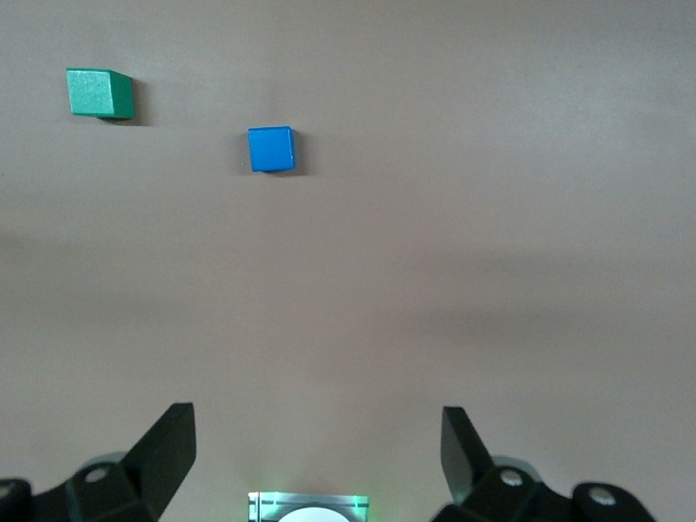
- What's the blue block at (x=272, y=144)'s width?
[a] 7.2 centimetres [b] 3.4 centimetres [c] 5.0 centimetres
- c
